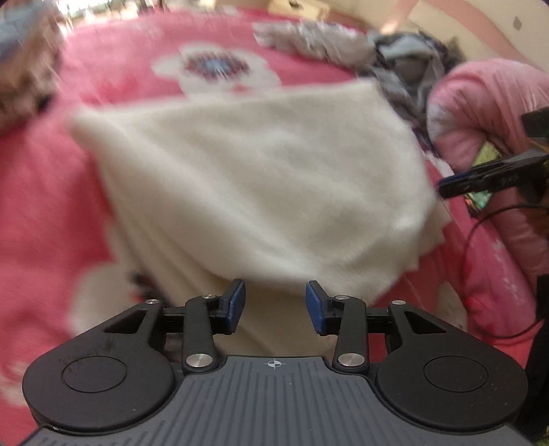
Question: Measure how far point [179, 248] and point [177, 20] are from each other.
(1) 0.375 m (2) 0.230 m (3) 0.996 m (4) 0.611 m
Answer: 4

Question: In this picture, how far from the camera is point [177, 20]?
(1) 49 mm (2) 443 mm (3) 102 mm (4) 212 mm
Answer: 2

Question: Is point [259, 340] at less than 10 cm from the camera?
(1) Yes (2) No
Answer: 2

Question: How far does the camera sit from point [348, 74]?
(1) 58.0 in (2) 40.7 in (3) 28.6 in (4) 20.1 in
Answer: 4

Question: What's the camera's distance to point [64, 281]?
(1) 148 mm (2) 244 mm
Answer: 1

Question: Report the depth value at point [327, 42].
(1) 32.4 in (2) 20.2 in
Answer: 2

